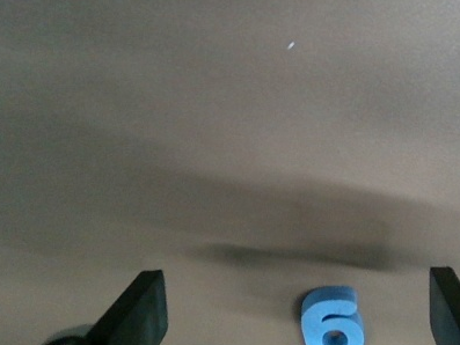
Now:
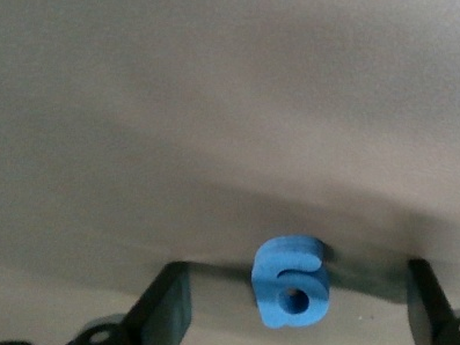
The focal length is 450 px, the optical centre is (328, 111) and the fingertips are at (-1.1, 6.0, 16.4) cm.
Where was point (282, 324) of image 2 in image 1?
out of view
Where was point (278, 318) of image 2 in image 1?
out of view
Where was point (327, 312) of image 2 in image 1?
out of view
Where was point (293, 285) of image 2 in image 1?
[335, 327]
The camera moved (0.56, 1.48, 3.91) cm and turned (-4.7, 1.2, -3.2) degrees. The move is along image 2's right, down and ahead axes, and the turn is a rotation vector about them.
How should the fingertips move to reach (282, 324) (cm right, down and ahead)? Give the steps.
Match in image 1: out of view, so can't triangulate
Depth by eye ≈ 14.7 cm
Right of the camera = (x − centre x) × depth ÷ focal length = (282 − 328) × 14.7 ÷ 450 = -1.5 cm
Down from the camera = (y − centre y) × depth ÷ focal length = (324 − 111) × 14.7 ÷ 450 = 7.0 cm
From the fingertips = (right, down, depth) − fingertips = (-1.5, 7.0, 14.7) − (-1.1, 6.0, 16.4) = (-0.4, 1.0, -1.7) cm
Between the fingers? yes
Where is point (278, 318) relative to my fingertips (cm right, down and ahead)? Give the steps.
Match in image 1: out of view, so can't triangulate
Depth by eye ≈ 14.5 cm
Right of the camera = (x − centre x) × depth ÷ focal length = (278 − 328) × 14.5 ÷ 450 = -1.6 cm
Down from the camera = (y − centre y) × depth ÷ focal length = (318 − 111) × 14.5 ÷ 450 = 6.7 cm
From the fingertips = (right, down, depth) − fingertips = (-1.6, 6.7, 14.5) − (-1.1, 6.0, 16.4) = (-0.5, 0.7, -1.9) cm
Between the fingers? yes
